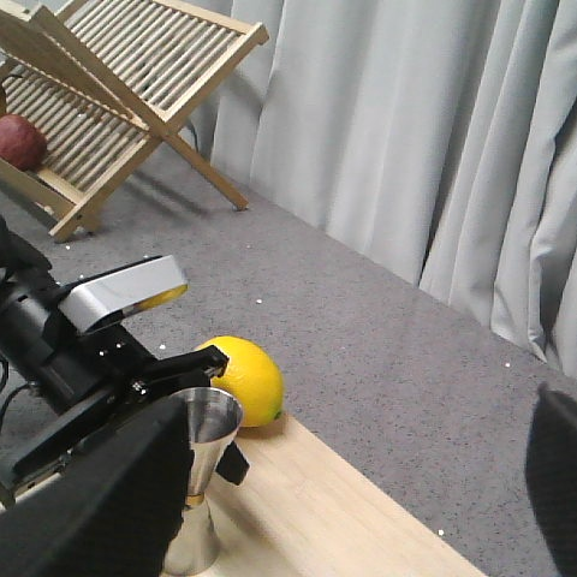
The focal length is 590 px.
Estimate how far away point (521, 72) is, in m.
0.630
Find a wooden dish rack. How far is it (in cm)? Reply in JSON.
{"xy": [111, 85], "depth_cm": 68.3}
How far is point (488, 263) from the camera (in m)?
0.738
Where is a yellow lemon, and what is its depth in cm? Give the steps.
Location: (250, 378)
Endpoints: (215, 336), (277, 418)
Span in the image = √((277 - 215)² + (418 - 336)²) = 103 px
Real span ≈ 8.3 cm
Distance = focal length · real span / span in the image = 590 · 8.3 / 103 = 47.5 cm
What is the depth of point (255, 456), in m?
0.463
